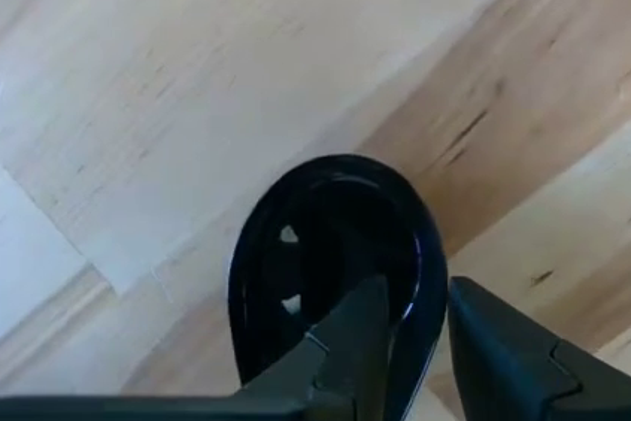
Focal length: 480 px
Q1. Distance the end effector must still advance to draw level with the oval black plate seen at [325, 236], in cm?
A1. ~0.8 cm

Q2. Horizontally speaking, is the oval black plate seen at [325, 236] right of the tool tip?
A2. No

